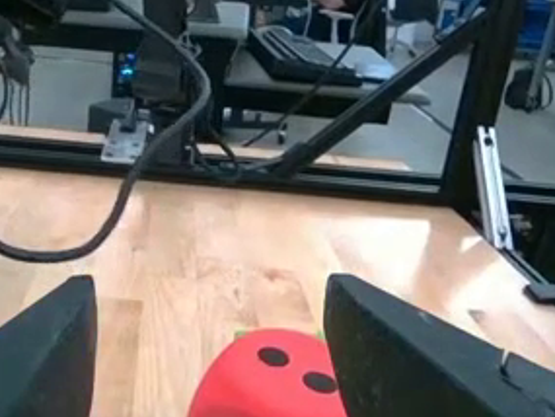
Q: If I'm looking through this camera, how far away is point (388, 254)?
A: 26.6 inches
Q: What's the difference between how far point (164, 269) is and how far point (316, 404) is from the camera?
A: 10.0 inches
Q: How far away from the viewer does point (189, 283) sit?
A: 21.7 inches
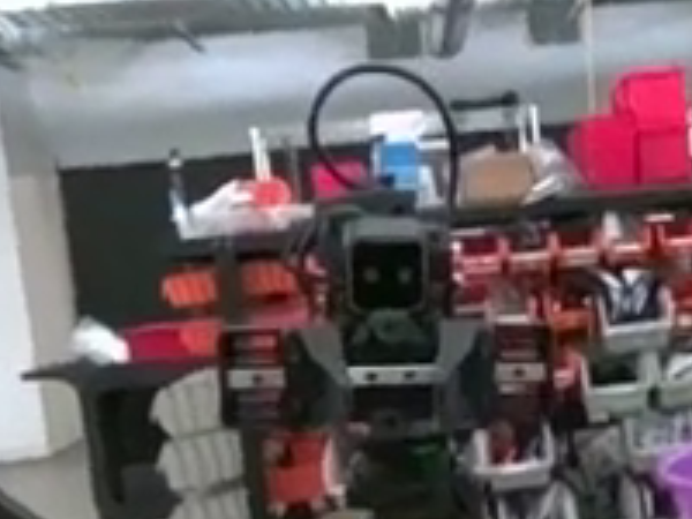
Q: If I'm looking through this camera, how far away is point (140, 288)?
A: 192.4 inches
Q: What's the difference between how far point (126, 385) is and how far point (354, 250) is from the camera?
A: 117.9 inches
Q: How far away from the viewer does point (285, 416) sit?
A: 23.3 inches
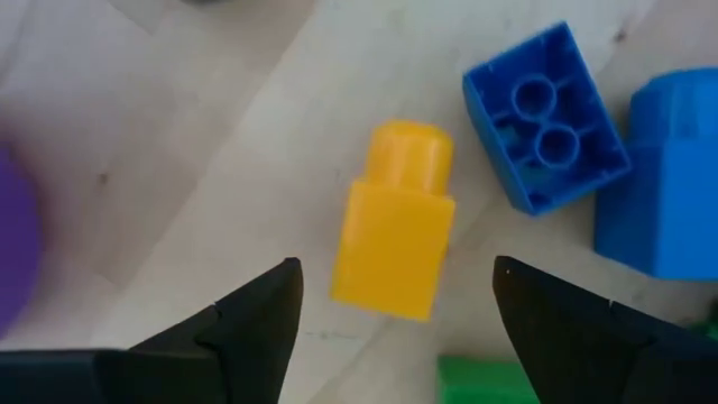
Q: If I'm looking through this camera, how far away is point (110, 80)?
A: 5.6 inches
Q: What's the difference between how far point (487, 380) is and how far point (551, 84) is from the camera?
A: 0.9 inches
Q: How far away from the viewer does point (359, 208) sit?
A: 4.3 inches
